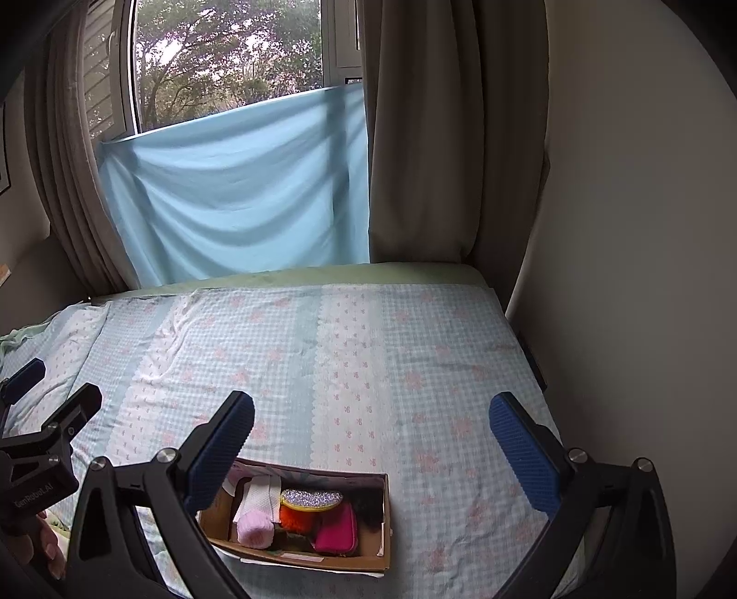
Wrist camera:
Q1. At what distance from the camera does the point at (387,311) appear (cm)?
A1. about 80.5 centimetres

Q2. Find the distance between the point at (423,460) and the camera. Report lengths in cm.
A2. about 50.1 centimetres

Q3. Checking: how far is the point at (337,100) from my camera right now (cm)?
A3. about 78.0 centimetres

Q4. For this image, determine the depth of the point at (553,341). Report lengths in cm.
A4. about 74.7 centimetres

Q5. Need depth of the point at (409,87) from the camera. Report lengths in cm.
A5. about 59.3 centimetres

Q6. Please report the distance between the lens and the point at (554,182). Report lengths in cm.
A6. about 66.1 centimetres

